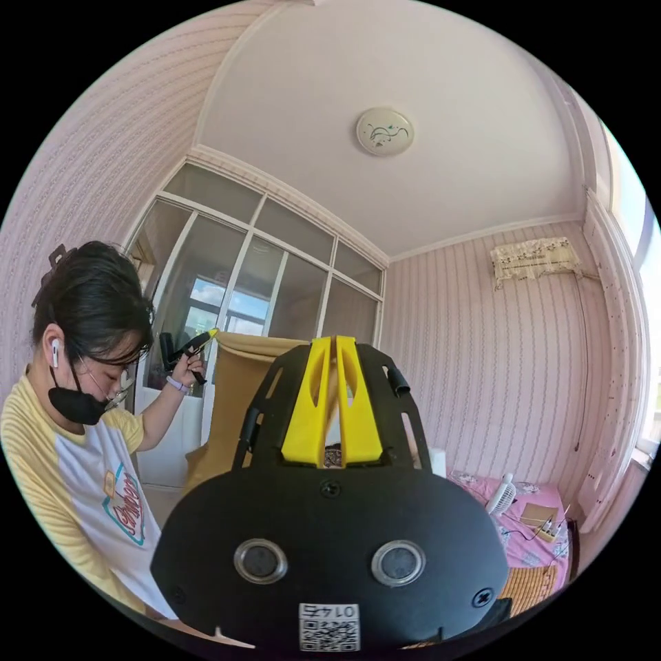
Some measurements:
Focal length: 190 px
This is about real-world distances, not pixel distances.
the point at (x=266, y=322) to the point at (x=446, y=361) dist ... 1.88 metres
the point at (x=310, y=183) camera distance ... 1.59 metres
viewer distance to the point at (x=266, y=322) ... 1.77 metres
the point at (x=418, y=231) distance from the point at (x=264, y=330) ... 2.08 metres
